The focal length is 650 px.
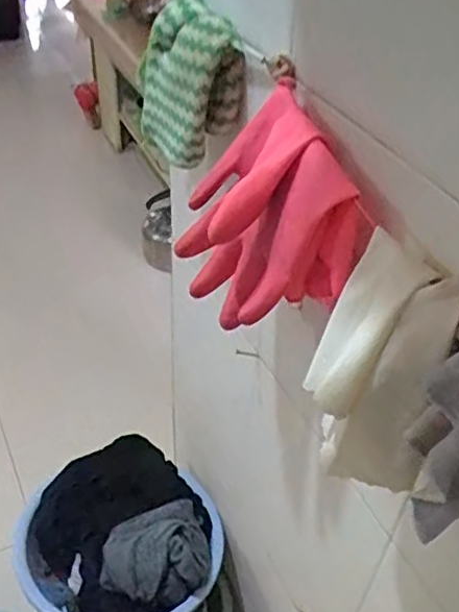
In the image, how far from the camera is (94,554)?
981mm

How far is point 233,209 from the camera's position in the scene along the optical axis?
0.49 m

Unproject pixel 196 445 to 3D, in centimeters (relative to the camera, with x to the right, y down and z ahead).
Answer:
(-5.7, 24.4, 113.1)

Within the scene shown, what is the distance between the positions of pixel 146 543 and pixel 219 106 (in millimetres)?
636

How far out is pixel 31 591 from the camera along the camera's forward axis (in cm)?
96.0

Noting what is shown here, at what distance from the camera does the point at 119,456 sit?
1.07m

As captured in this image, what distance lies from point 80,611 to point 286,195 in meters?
0.75

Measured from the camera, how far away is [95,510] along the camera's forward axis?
1.01 m

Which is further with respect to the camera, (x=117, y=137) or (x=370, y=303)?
(x=117, y=137)

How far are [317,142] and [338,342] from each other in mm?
150

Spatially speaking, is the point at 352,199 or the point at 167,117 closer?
the point at 352,199

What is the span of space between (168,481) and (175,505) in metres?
0.05

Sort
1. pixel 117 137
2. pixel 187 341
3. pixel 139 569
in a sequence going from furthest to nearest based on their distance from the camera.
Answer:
pixel 117 137 > pixel 187 341 > pixel 139 569

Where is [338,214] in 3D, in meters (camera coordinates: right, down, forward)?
(0.077, -0.065, 0.459)

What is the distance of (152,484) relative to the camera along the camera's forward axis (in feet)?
3.42

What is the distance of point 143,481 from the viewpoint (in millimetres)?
1044

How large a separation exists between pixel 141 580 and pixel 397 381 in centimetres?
66.6

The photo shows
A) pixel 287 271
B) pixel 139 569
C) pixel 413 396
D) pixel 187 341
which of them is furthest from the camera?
pixel 187 341

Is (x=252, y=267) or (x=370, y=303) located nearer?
(x=370, y=303)

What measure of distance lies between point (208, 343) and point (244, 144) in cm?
56.9

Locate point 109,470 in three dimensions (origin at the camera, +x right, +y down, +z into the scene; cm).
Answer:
(-19.7, 27.0, 105.7)

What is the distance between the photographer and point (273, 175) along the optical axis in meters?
0.47

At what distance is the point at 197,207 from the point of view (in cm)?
57.0
